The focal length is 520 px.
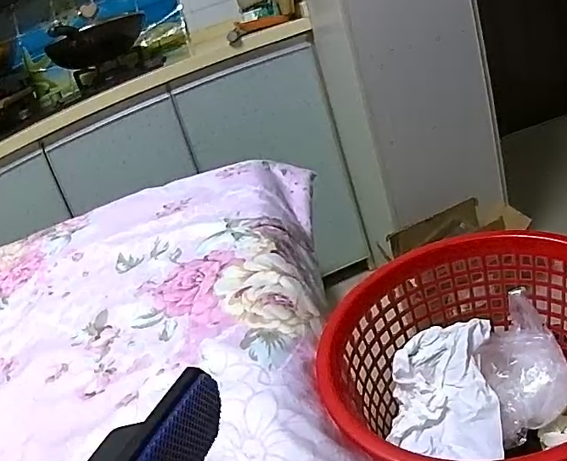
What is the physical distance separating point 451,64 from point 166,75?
0.682m

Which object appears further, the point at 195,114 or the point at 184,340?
the point at 195,114

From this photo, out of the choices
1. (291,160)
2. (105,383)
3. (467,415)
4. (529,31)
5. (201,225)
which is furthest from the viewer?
(529,31)

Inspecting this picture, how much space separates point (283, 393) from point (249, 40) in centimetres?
112.1

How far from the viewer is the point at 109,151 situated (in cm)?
126.8

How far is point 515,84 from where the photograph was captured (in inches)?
82.40

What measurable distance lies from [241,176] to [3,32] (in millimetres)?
1483

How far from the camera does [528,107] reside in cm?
214.7

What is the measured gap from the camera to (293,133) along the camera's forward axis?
136.3 cm

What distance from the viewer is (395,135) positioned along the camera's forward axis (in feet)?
3.717

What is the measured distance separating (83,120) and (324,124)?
0.635m

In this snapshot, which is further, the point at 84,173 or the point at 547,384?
the point at 84,173

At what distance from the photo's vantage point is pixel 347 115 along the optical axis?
124.9cm

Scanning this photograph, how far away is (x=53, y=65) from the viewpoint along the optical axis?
1.644 metres

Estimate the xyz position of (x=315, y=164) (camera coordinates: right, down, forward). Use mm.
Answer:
(84, -178, 1410)

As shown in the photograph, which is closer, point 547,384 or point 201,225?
point 547,384

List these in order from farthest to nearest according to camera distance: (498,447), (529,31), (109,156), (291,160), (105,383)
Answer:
1. (529,31)
2. (291,160)
3. (109,156)
4. (105,383)
5. (498,447)

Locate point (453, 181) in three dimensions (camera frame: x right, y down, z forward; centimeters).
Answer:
(40.7, -12.0, 121.0)

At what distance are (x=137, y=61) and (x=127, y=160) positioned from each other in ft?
1.202

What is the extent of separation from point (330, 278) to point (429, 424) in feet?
4.245

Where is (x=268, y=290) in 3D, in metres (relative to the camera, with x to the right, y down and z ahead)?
(-0.011, 0.042, 0.365)

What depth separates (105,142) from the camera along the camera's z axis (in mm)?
1257

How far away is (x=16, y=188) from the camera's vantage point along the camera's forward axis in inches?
48.88
